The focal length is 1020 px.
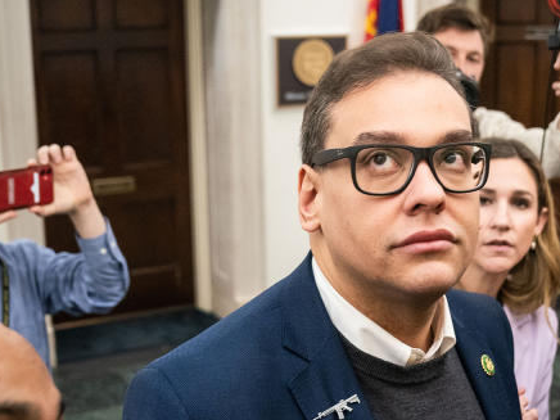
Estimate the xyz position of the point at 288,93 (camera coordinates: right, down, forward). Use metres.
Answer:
(0.06, -0.81, 7.19)

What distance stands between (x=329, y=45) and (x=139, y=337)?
8.00ft

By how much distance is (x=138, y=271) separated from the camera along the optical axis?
25.2ft

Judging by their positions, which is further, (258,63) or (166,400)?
(258,63)

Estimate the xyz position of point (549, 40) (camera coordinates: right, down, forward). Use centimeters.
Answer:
(90, -57, 338)

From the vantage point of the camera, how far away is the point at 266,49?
23.3ft

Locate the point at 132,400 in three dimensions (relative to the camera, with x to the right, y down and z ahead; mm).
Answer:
(-208, 270, 1469)

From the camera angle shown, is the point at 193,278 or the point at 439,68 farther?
the point at 193,278

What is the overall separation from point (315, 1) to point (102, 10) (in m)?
1.43

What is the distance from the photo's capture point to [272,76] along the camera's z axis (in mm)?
7159

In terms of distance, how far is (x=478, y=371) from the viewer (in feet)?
5.60

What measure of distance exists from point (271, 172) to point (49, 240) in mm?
1572

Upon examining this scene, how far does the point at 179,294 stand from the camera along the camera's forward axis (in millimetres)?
7915

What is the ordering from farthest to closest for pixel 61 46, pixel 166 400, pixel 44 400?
pixel 61 46, pixel 166 400, pixel 44 400

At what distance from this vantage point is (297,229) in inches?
293

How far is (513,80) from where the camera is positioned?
7.88 m

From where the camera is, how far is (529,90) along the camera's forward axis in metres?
7.84

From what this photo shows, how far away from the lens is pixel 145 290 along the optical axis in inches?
305

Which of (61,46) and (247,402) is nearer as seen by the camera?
(247,402)

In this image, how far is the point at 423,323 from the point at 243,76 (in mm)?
5685

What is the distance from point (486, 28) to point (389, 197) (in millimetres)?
2949

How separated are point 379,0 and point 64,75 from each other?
2188 millimetres

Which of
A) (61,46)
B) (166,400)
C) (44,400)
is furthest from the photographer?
(61,46)
